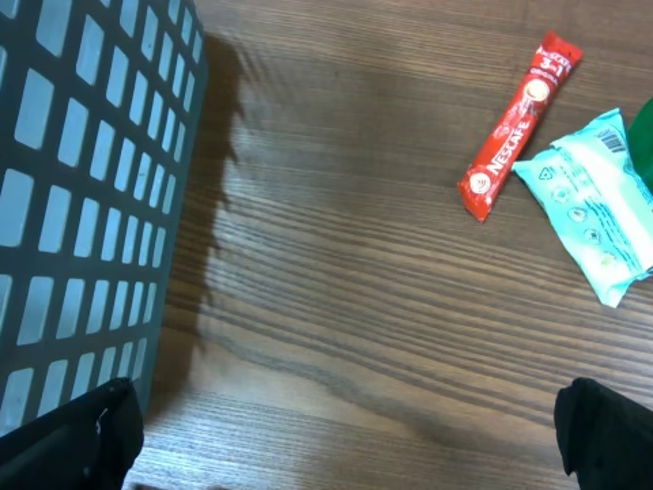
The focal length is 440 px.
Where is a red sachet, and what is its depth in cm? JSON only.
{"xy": [558, 56], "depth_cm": 33.3}
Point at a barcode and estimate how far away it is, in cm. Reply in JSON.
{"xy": [608, 136], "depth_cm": 30.1}
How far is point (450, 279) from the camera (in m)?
0.329
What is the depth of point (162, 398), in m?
0.330
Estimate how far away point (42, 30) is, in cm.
15.4
